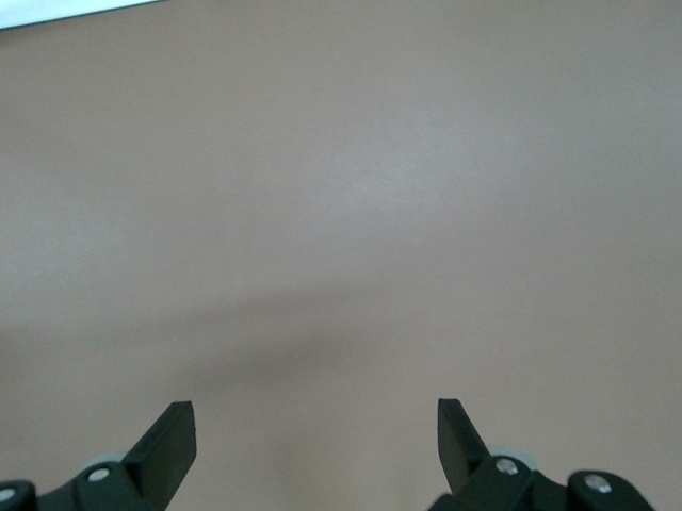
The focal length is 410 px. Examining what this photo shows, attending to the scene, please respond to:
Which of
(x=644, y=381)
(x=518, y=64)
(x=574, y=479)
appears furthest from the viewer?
(x=644, y=381)

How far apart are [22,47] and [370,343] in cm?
69.3

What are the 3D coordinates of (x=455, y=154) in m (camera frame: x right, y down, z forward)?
(0.168, -0.154, 0.619)

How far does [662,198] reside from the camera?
2.025 feet

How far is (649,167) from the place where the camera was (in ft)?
2.012

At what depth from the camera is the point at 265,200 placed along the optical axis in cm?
63.3

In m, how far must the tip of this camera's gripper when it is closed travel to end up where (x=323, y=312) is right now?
0.484

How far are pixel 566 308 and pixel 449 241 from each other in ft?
0.694

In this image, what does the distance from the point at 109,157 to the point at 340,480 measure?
632mm

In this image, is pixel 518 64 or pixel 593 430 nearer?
pixel 518 64

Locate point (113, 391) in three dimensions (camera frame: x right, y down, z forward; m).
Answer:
(-0.374, 0.218, 0.664)

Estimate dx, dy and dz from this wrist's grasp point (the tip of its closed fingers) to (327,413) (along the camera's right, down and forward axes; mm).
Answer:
(-15, 192, 497)

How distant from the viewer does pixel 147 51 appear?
614 mm

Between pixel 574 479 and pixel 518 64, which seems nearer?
pixel 574 479

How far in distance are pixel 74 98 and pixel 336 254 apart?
18.34 inches

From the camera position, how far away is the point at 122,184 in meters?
0.633

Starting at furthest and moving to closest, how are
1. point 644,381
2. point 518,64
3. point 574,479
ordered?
point 644,381
point 518,64
point 574,479

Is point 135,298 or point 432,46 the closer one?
point 432,46

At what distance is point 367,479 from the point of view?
0.670 meters

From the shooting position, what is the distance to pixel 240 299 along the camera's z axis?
648mm

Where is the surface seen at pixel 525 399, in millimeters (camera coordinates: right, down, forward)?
(289, 227, 651)

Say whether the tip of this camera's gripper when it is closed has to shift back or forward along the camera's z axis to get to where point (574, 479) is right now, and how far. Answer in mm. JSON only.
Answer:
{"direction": "back", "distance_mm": 65}

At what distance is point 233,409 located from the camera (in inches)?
26.11

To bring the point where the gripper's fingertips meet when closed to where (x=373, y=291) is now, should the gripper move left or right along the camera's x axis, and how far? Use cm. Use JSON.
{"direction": "right", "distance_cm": 5.7}

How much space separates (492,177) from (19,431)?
2.838ft

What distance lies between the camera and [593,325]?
0.638 meters

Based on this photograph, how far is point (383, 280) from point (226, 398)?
31.6 cm
